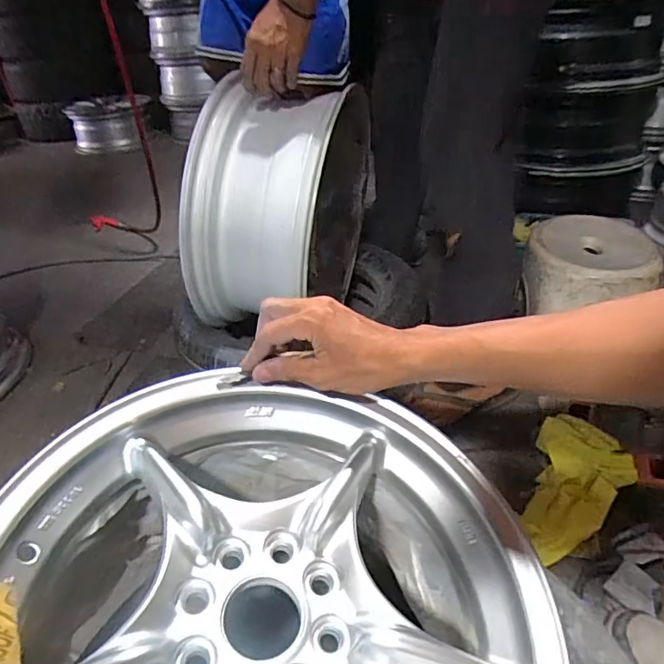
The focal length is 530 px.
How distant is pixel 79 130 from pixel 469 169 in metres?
1.838

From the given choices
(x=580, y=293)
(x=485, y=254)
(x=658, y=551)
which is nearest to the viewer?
(x=658, y=551)

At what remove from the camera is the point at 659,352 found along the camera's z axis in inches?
13.65

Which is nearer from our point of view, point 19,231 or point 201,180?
point 201,180

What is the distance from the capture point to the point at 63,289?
1.367m

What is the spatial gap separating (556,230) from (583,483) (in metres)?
0.515

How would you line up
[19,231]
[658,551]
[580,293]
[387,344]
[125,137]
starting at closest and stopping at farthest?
1. [387,344]
2. [658,551]
3. [580,293]
4. [19,231]
5. [125,137]

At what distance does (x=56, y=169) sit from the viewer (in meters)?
2.347

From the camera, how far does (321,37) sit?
1381 mm

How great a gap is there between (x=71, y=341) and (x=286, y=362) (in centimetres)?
98.2

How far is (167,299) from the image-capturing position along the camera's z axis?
1.359m

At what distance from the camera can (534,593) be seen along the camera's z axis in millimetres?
387

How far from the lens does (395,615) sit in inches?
14.55

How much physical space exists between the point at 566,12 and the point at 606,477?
965mm

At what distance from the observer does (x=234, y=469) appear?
52.9 centimetres

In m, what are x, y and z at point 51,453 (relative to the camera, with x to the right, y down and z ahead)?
(-0.218, 0.094, 0.409)

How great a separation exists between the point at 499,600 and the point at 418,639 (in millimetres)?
84

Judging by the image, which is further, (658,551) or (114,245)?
(114,245)

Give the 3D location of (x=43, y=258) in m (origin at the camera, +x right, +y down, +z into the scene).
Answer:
(-0.874, -0.224, 1.603)

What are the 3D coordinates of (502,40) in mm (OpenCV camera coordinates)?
(365, -625, 1132)

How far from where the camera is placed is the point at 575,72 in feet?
3.943

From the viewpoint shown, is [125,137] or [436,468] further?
[125,137]

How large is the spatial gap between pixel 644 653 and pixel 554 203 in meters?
1.108
